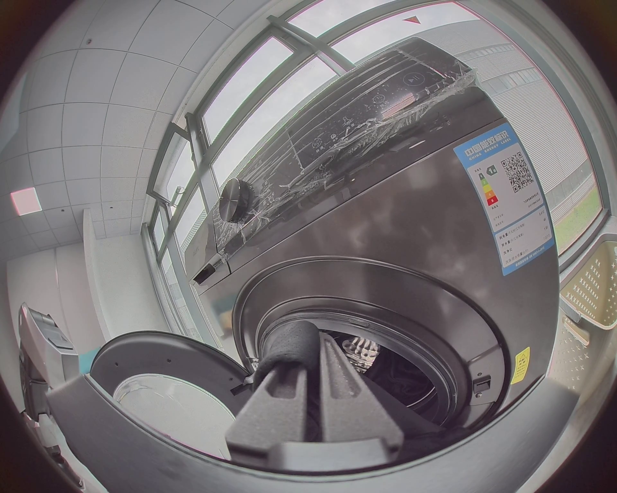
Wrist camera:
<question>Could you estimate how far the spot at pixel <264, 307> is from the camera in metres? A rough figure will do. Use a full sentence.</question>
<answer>The spot at pixel <264, 307> sits 0.24 meters from the camera.</answer>
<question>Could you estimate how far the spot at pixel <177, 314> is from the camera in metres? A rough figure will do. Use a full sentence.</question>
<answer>The spot at pixel <177, 314> sits 2.71 meters from the camera.</answer>
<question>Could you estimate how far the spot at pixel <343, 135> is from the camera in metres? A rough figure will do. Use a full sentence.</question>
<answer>The spot at pixel <343, 135> sits 0.12 meters from the camera.</answer>
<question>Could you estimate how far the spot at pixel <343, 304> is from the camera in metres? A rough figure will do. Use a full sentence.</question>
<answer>The spot at pixel <343, 304> sits 0.17 meters from the camera.</answer>
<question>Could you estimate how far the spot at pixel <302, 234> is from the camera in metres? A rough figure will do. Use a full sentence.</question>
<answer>The spot at pixel <302, 234> sits 0.17 meters from the camera.</answer>
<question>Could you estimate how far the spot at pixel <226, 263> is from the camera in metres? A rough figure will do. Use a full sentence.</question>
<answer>The spot at pixel <226, 263> sits 0.25 meters from the camera.</answer>
